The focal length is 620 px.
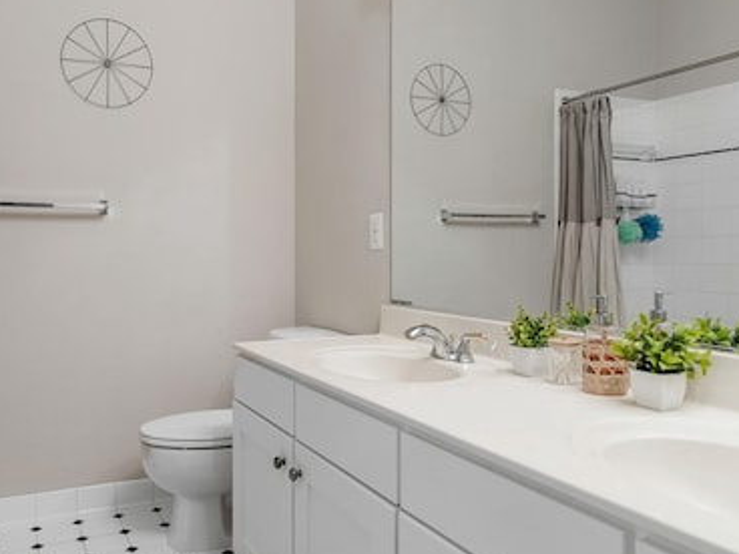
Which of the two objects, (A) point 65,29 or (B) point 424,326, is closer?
(B) point 424,326

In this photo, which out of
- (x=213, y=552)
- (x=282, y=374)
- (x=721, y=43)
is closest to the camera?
(x=721, y=43)

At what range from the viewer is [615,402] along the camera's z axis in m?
1.26

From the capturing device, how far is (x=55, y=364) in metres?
2.31

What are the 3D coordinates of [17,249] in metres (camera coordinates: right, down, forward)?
(-1.36, -0.10, 2.22)

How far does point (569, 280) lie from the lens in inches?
61.6

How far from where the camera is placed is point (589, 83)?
1484 millimetres

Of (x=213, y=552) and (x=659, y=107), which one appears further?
(x=213, y=552)

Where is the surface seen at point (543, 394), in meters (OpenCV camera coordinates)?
(0.34, 0.24, 1.31)

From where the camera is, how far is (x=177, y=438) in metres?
2.05

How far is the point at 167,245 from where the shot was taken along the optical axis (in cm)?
251

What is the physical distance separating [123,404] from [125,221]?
2.48 ft

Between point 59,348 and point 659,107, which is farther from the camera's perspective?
point 59,348

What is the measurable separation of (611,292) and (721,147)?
370 mm

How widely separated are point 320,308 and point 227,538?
963 mm

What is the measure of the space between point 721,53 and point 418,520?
101 cm

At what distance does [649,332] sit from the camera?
4.08 ft

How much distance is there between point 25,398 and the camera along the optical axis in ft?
7.41

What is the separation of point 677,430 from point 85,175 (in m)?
2.16

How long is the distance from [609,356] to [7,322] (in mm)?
2067

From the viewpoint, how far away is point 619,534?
76 cm

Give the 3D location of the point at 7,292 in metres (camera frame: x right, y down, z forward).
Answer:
(-1.39, 0.06, 2.21)

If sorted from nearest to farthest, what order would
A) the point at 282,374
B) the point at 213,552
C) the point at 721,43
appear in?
the point at 721,43, the point at 282,374, the point at 213,552
